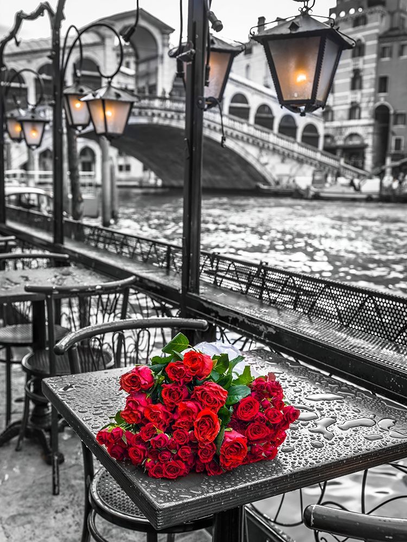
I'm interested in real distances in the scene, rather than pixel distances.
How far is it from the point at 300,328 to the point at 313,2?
1.46 metres

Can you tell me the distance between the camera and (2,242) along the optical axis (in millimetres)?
6043

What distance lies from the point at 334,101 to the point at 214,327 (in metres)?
32.0

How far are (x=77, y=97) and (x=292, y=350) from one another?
160 inches

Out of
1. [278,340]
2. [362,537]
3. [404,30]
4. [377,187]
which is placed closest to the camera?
[362,537]

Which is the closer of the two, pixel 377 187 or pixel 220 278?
pixel 220 278

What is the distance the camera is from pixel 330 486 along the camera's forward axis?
3715mm

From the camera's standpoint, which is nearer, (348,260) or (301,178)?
(348,260)

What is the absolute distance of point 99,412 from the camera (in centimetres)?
187

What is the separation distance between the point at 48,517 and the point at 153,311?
21.1ft

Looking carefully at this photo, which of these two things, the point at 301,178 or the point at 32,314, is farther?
the point at 301,178

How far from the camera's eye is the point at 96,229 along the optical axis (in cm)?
587

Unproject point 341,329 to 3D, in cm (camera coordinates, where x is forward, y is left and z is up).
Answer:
(274, -62, -26)

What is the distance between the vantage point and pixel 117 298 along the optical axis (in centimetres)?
363

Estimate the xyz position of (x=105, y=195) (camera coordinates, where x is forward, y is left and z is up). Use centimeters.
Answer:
(1994, 320, 247)

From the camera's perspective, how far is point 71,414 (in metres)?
1.85

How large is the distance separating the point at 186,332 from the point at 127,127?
27.4 metres

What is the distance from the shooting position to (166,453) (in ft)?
4.69

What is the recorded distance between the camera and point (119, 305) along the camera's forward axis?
685 cm

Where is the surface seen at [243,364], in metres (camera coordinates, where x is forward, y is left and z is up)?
(1.73, -0.11, -0.26)

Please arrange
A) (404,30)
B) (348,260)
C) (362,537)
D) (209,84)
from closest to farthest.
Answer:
(362,537) → (209,84) → (348,260) → (404,30)

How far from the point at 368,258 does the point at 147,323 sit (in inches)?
529

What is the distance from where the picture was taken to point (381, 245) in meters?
17.3
